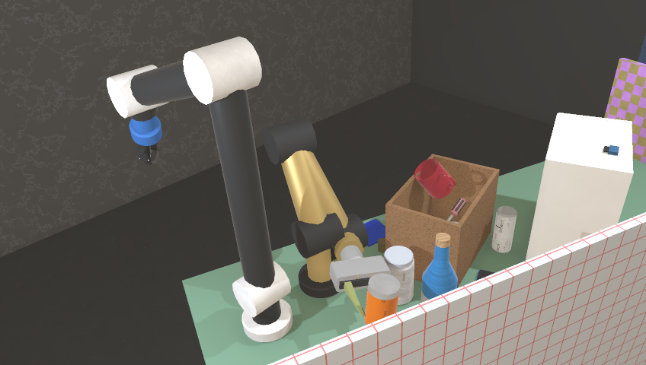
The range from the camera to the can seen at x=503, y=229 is 1.36 m.
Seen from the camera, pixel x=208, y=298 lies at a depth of 1.33 m.
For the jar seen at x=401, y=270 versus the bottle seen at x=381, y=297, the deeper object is the jar.
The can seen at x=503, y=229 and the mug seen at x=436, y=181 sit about 0.23 m from each other.
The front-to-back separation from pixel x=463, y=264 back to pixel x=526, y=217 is 0.25 m.
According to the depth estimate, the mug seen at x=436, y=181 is 1.34 m from the camera.
